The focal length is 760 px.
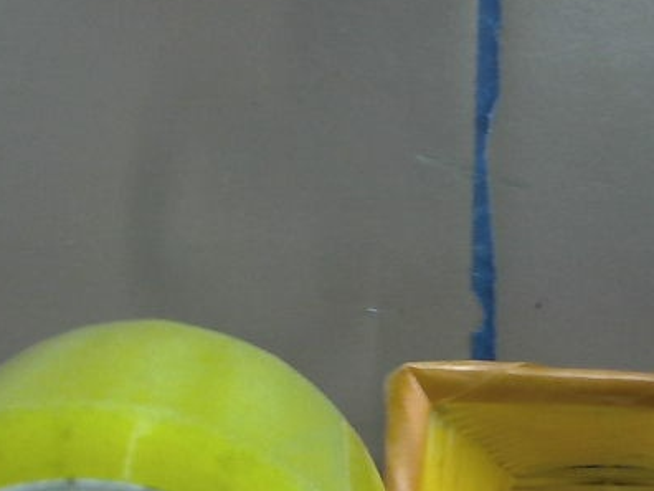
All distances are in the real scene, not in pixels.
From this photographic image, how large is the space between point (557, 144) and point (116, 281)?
223 mm

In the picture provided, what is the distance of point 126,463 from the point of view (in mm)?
94

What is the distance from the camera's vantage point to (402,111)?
1.163 ft

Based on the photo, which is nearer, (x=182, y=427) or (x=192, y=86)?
(x=182, y=427)

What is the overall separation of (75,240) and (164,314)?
0.068m

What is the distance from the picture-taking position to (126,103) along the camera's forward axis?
0.403 metres

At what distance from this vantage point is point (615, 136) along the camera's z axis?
0.325 m

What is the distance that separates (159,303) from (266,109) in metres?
0.110

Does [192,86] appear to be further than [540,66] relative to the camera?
Yes

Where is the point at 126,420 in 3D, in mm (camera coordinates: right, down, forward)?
(-24, 21, 93)

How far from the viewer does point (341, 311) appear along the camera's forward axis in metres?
0.350

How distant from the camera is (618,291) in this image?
0.316 metres

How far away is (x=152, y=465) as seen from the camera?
0.094 m

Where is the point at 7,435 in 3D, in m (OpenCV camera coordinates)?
(-0.036, 0.021, 0.086)

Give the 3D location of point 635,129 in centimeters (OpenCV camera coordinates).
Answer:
(12.9, -4.9, 32.3)

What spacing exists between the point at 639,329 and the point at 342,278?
0.411ft

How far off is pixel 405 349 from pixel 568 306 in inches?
2.78

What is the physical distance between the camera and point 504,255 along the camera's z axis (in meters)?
0.331

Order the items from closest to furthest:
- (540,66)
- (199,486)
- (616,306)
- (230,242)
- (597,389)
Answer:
(199,486) < (597,389) < (616,306) < (540,66) < (230,242)

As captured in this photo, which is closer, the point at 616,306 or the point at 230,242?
the point at 616,306

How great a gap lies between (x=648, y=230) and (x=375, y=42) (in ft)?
0.488

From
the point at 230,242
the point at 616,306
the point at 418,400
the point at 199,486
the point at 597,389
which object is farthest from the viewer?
the point at 230,242

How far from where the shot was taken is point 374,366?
13.44 inches
